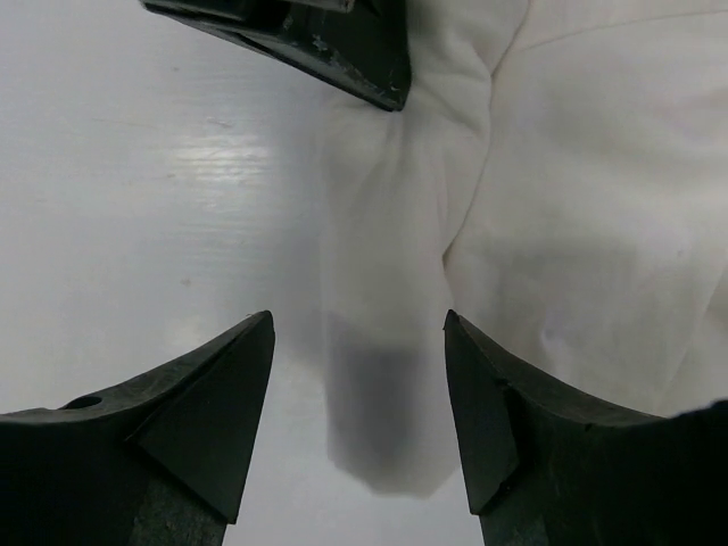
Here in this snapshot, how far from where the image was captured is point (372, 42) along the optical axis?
13.6cm

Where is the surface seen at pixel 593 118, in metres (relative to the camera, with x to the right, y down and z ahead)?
(0.096, -0.066, 0.193)

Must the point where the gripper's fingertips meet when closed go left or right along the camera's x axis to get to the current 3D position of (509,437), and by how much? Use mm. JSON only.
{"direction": "right", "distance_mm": 29}

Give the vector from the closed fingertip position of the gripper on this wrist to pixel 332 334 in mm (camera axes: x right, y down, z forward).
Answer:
(-13, 10, 52)

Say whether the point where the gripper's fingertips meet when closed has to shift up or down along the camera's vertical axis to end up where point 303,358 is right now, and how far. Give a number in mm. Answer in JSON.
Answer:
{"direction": "down", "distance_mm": 25}

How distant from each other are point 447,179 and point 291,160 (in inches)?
2.93

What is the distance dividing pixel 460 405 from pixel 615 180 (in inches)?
5.28

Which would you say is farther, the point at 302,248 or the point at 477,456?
the point at 302,248

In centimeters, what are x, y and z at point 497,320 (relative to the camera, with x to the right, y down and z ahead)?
(5.8, 2.3, 20.8)

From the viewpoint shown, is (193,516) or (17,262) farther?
(17,262)

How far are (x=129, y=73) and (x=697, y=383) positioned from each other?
300 mm

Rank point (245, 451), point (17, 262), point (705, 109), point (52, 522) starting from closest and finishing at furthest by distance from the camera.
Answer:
point (52, 522)
point (245, 451)
point (705, 109)
point (17, 262)

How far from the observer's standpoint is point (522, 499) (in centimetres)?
7.1

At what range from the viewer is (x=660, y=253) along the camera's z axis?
0.644ft

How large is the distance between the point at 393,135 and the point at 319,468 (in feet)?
0.539

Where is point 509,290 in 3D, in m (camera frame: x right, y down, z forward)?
(0.062, 0.009, 0.206)

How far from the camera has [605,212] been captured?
0.645ft

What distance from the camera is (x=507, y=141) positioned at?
20.1 cm

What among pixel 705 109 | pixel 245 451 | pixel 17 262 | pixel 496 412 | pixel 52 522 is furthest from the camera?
pixel 17 262

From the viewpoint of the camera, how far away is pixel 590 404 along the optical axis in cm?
7.7

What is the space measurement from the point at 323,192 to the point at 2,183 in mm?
160

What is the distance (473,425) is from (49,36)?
9.78 inches

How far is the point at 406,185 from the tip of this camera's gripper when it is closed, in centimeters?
6.4

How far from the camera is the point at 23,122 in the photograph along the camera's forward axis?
21.1 cm

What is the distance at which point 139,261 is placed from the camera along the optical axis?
0.709ft

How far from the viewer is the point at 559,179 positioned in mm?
197

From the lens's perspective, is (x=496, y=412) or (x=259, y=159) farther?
(x=259, y=159)
